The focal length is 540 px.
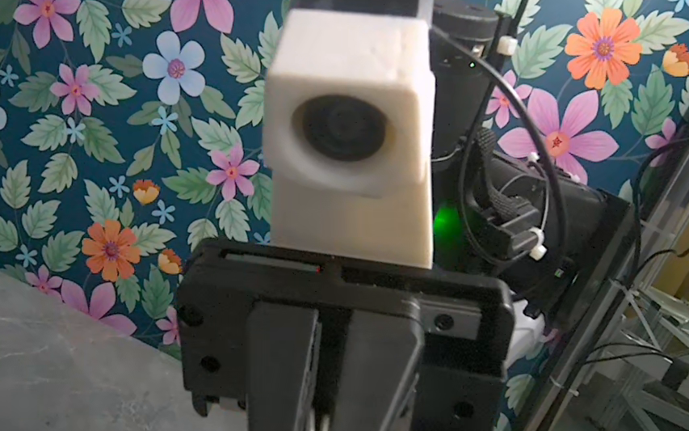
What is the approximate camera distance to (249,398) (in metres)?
0.139

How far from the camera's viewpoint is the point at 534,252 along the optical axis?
292 millimetres

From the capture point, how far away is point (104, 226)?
0.770 metres

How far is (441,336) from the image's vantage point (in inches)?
7.08

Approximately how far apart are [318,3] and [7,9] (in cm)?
78.5

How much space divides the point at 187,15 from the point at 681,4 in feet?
1.986

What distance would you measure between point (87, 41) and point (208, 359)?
67.8cm

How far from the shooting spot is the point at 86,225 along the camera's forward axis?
30.36 inches

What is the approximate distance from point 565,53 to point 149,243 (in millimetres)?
606

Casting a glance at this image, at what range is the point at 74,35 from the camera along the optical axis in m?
0.716

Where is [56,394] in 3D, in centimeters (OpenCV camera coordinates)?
(-31.9, 18.3, 58.1)

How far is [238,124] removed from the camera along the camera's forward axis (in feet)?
2.390

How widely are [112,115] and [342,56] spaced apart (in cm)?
71.2

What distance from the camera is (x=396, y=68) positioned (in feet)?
0.357

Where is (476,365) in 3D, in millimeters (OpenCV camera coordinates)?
(42, 46, 181)

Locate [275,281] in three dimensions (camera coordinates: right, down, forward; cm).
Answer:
(-2.2, 1.9, 16.8)

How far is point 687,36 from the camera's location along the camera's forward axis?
2.188 feet

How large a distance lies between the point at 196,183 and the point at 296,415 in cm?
65.3
